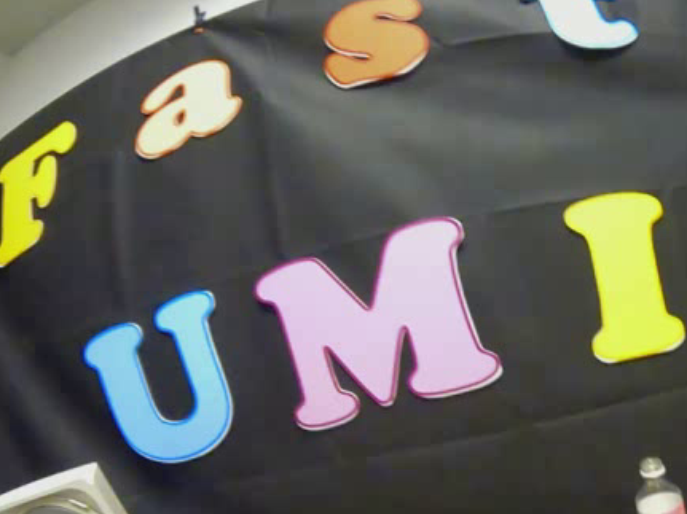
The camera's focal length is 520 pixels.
Pixel <609, 183> lies at roughly 0.765 m from the camera.
The z-distance from the camera to pixel <614, 349> is 0.711 m.
Comparing pixel <384, 419> and pixel <187, 304>, the smaller distance from the camera belongs to pixel <384, 419>.
Comparing how far pixel <340, 201> and pixel <552, 258> are from the camera, the nearer is pixel <552, 258>.
The camera sees pixel <577, 373> at a depth of 0.721 m.
Straight-line distance, pixel <552, 258> to pixel <614, 349>: 0.197 m.
